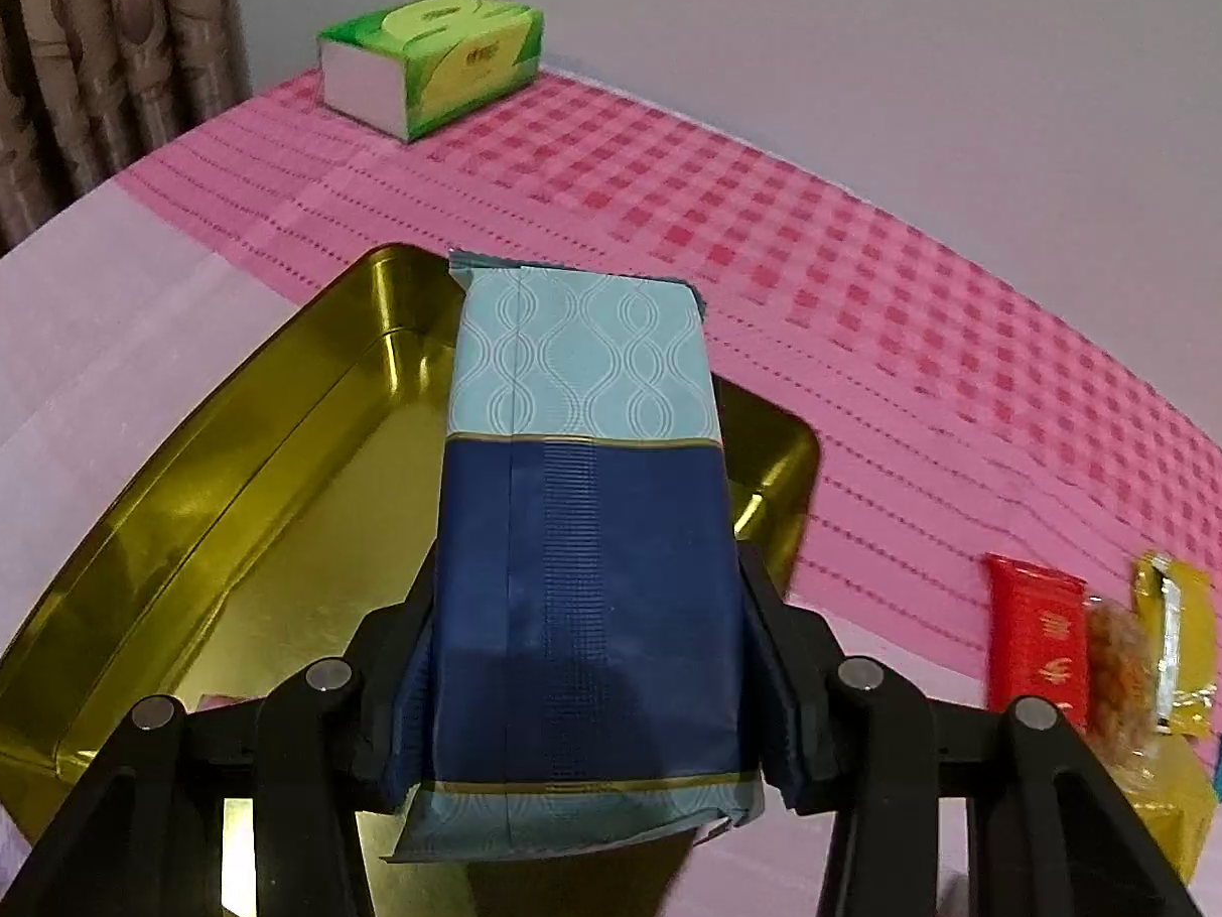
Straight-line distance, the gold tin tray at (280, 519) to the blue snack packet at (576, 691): 0.157 m.
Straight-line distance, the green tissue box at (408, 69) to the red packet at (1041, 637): 0.433 m.
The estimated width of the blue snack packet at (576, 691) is 0.050 m.
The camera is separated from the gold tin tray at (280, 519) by 0.198 m.
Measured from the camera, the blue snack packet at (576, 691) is 0.085 m away.
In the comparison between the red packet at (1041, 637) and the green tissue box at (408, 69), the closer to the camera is the red packet.
